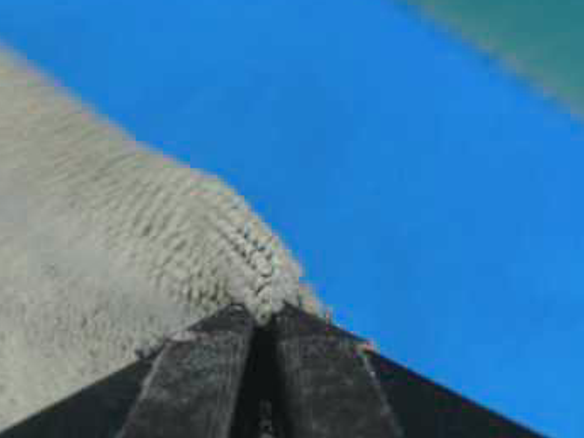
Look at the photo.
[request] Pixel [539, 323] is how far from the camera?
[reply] 39.1 centimeters
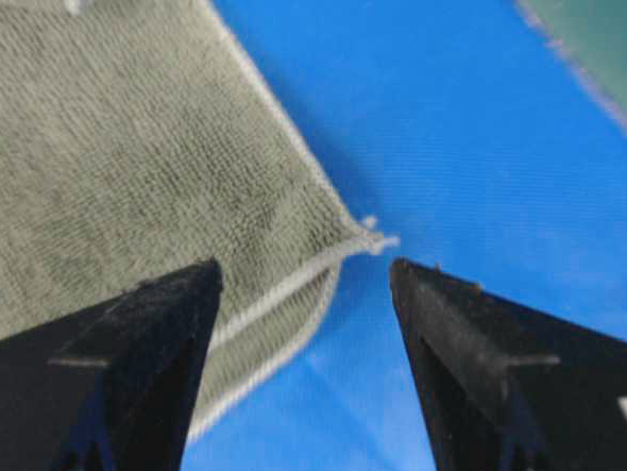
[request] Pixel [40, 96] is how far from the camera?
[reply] 22.3 centimeters
